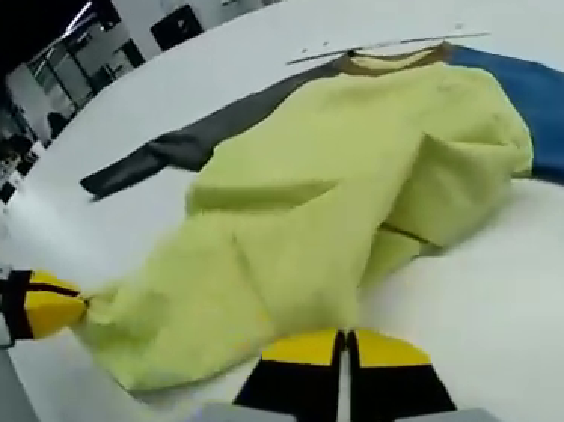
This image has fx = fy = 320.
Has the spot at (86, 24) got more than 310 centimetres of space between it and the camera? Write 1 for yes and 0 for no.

1

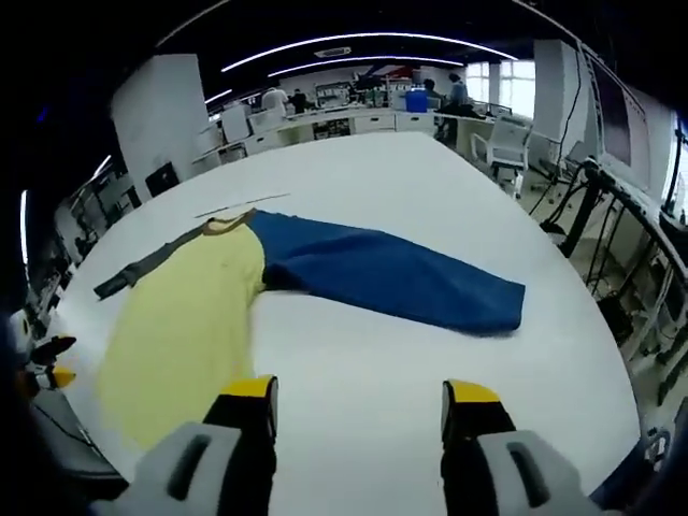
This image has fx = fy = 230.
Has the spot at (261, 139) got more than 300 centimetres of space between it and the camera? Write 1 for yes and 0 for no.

0

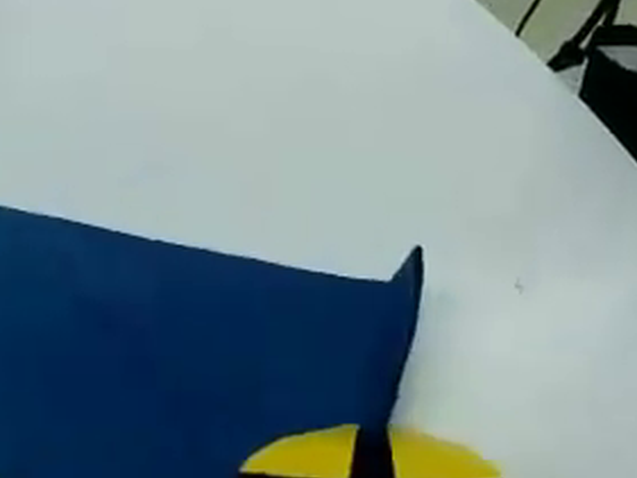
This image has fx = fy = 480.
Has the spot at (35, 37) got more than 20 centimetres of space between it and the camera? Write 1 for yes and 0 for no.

1

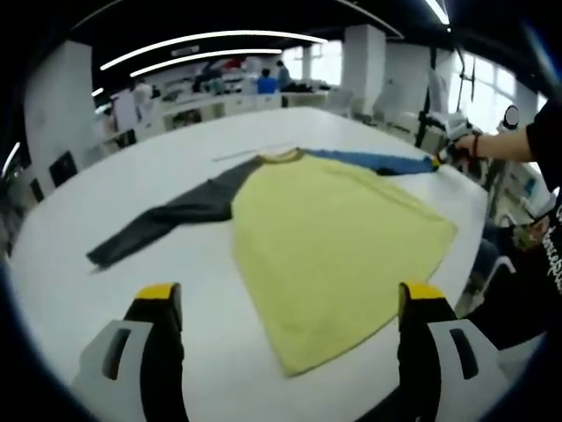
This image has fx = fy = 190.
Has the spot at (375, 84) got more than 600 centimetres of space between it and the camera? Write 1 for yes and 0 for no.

0

